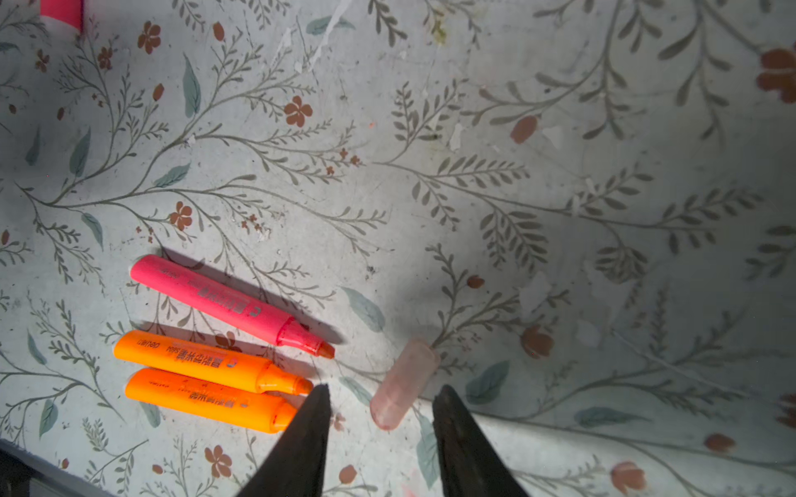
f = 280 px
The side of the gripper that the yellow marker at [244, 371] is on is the left.
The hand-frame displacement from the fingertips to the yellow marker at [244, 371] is 2.6 inches left, 1.0 inches down and 1.3 inches forward.
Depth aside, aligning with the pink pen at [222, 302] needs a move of 3.0 inches left and 0.0 inches up.
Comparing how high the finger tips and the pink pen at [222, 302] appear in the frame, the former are lower.
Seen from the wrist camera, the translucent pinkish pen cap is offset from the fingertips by 0.5 inches right.
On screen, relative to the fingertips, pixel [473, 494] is lower.
